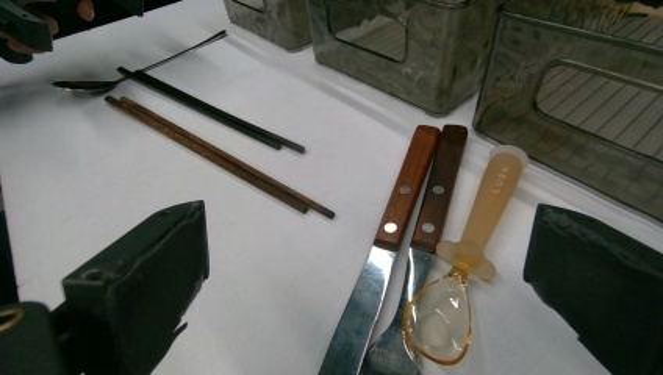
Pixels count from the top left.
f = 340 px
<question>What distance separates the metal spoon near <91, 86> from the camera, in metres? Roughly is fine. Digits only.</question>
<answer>0.33</answer>
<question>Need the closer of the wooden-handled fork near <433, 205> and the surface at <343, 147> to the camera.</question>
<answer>wooden-handled fork near <433, 205></answer>
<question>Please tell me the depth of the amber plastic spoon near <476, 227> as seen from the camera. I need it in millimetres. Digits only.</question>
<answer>161</answer>
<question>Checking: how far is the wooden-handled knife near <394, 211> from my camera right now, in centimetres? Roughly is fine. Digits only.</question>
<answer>18</answer>
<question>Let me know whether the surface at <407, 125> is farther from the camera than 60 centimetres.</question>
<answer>No</answer>
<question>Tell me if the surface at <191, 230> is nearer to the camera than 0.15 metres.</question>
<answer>Yes</answer>
